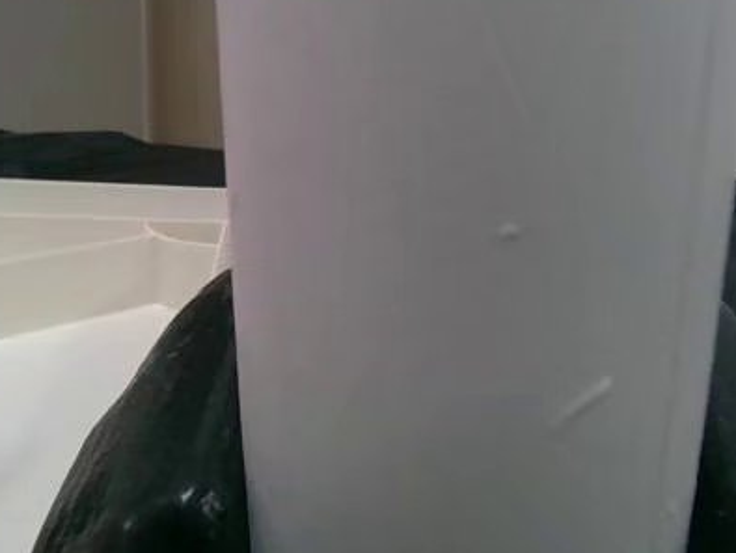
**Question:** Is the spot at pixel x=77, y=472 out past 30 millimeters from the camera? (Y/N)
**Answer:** Y.

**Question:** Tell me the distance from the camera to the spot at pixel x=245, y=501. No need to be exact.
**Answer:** 62 millimeters.

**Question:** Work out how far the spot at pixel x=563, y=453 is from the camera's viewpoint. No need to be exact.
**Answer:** 56 millimeters.

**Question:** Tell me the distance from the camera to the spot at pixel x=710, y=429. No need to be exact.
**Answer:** 60 millimeters.

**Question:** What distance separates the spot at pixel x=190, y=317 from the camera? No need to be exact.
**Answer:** 72 millimeters.

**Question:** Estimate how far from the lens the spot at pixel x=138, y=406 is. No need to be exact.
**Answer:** 64 millimeters.

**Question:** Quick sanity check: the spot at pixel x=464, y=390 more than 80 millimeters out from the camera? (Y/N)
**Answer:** N.

